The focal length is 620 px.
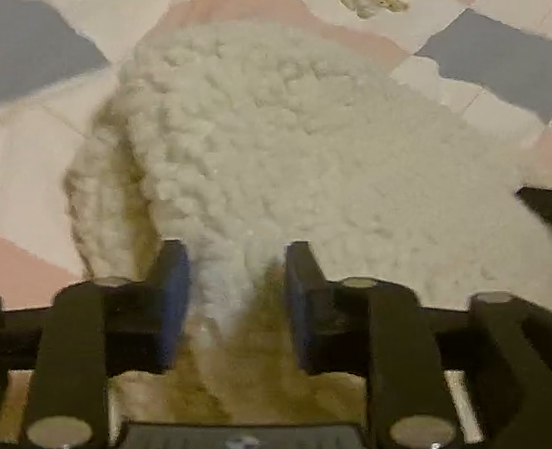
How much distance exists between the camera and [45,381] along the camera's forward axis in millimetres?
75

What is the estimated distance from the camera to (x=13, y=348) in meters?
0.091

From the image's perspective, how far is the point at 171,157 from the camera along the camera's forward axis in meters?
0.175

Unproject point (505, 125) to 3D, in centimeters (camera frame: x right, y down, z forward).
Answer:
(16.5, -6.6, 42.2)

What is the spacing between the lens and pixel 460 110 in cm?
40.2

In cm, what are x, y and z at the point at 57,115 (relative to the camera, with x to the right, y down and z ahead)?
(-8.9, -4.2, 23.9)

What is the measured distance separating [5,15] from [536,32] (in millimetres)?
454

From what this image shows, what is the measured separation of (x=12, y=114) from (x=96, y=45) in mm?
57

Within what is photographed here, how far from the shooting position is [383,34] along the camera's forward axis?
0.416 metres

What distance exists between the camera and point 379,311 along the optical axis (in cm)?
9.7

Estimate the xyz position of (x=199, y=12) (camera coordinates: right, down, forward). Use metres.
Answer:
(-0.043, -0.116, 0.328)

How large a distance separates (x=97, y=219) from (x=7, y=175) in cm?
4.4

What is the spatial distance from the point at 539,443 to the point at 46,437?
0.054 metres

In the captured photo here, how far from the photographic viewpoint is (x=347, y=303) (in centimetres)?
10.6

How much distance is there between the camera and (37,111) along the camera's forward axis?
0.778ft

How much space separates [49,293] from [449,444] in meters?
0.168

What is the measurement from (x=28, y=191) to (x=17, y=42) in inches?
3.00

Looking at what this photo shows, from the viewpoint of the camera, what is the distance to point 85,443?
6.3 centimetres
